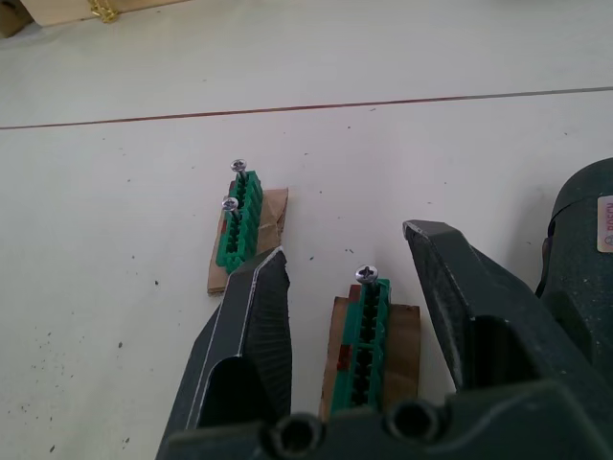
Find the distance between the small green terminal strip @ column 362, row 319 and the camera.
About 0.111 m
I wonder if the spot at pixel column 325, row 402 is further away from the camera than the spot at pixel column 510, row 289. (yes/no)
Yes
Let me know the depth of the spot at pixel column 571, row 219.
About 0.110 m
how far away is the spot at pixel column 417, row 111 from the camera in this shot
About 0.180 m
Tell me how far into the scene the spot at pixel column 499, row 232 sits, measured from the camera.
About 0.134 m
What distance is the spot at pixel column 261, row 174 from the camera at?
About 0.177 m
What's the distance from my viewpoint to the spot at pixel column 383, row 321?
About 0.111 m
